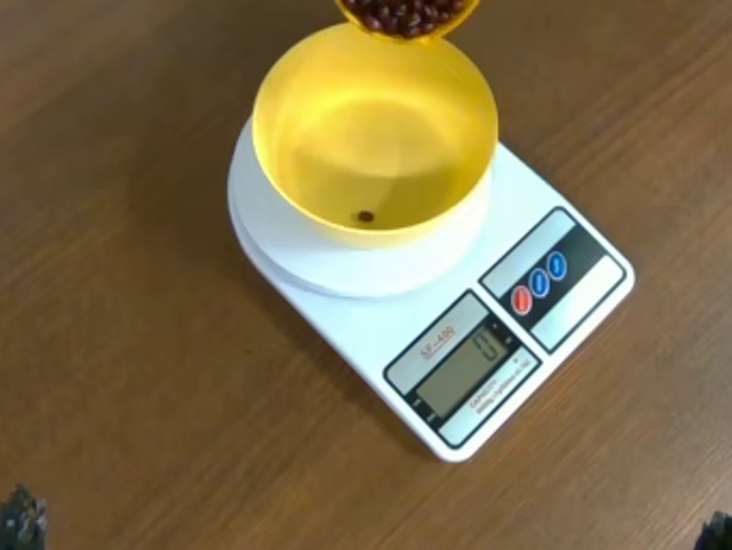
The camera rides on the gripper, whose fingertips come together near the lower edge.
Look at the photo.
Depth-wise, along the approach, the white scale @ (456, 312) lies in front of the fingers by 263 millimetres.
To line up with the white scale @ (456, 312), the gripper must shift right.
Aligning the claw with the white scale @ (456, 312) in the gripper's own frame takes 41 millimetres to the right and 98 millimetres down.
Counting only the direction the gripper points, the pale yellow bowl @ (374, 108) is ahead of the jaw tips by 326 millimetres.
